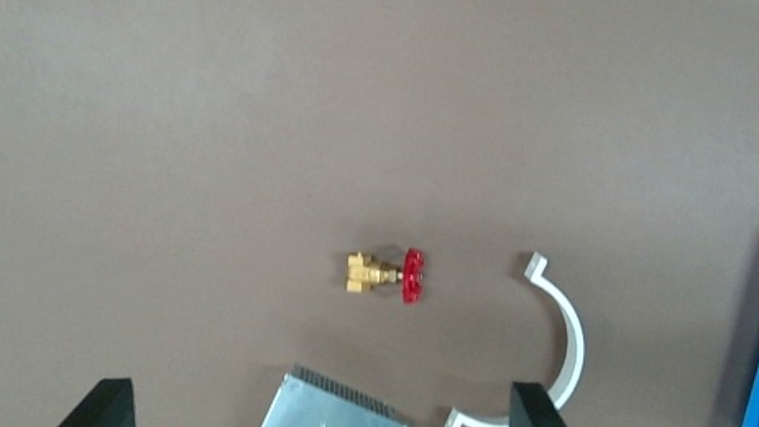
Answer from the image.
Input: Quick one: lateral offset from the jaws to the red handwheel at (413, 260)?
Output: Looks like 2.3 inches to the right.
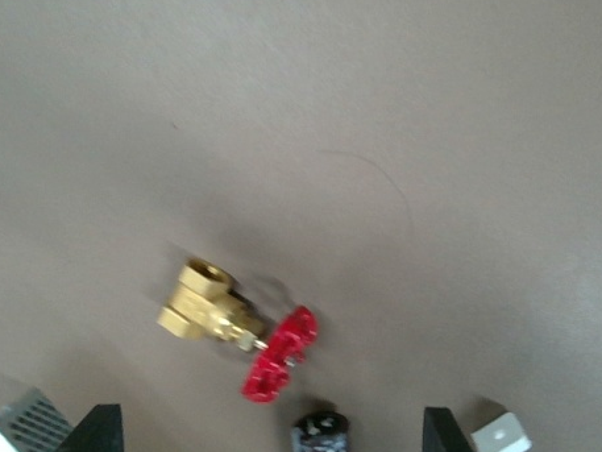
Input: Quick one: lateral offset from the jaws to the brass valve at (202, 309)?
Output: Looks like 1.6 inches to the left.
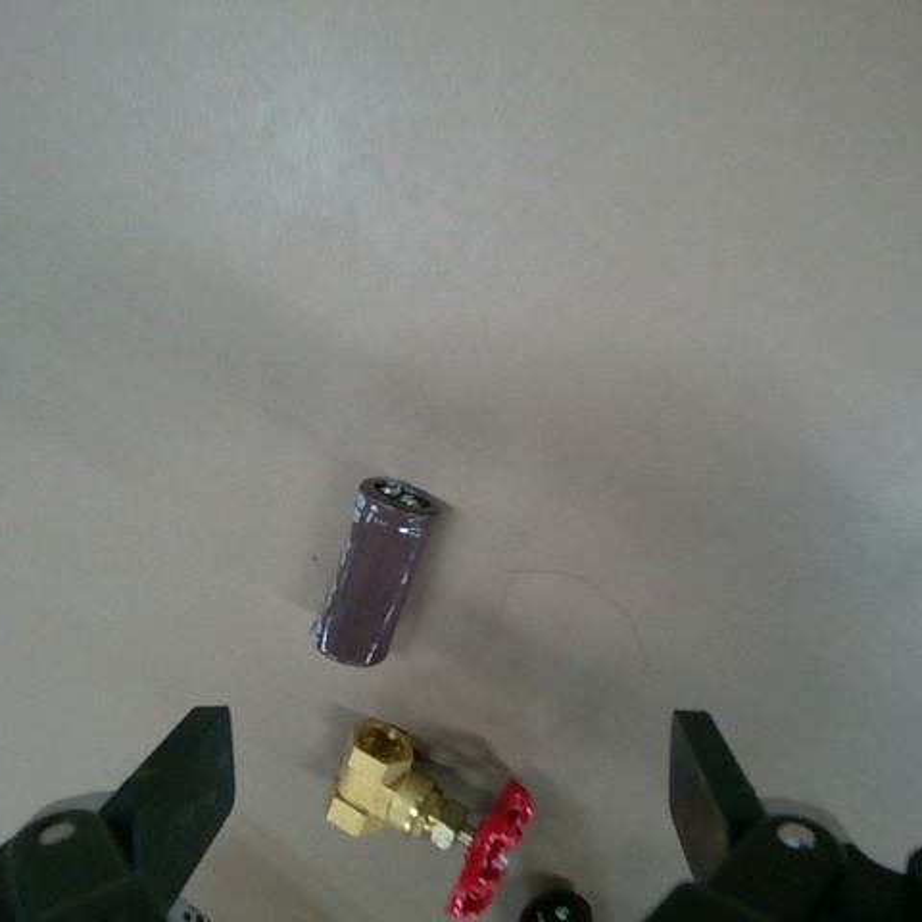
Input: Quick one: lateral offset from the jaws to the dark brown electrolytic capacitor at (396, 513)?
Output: Looks like 0.9 inches to the left.
